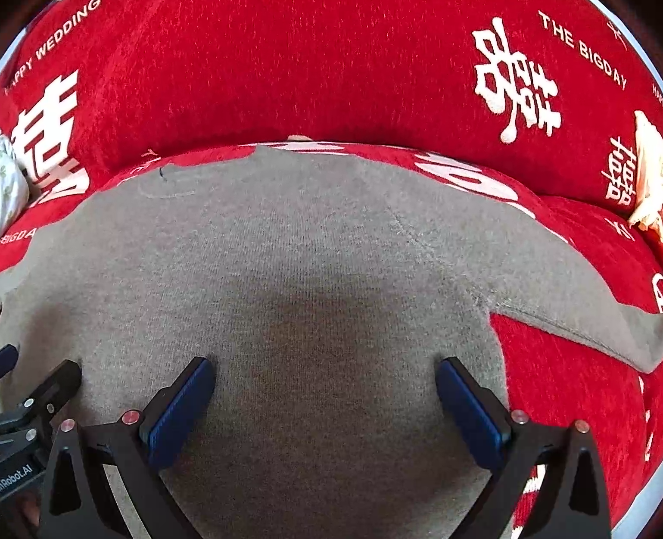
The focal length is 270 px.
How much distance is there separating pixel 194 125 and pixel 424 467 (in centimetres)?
41.8

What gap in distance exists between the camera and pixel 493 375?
9.6cm

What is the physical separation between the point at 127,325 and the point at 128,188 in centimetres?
20.8

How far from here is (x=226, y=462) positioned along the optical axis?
0.255ft

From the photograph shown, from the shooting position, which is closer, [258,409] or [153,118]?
[258,409]

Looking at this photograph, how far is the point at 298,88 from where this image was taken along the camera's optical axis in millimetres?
266

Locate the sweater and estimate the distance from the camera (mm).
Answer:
[289,250], 156 mm

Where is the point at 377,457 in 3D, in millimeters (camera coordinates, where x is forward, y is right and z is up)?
(83, 18, -72)

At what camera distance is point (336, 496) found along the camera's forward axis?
0.236 feet

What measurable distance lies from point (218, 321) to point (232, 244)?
2.24 inches

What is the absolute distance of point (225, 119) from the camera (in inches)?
11.54

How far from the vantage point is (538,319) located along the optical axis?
125mm

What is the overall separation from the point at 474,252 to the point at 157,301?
0.655 feet

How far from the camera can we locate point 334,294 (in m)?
0.134

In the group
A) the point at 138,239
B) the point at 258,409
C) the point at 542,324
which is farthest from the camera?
the point at 138,239

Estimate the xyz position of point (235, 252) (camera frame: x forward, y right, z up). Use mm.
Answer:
(154, -59, 11)

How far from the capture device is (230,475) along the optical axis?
0.074m
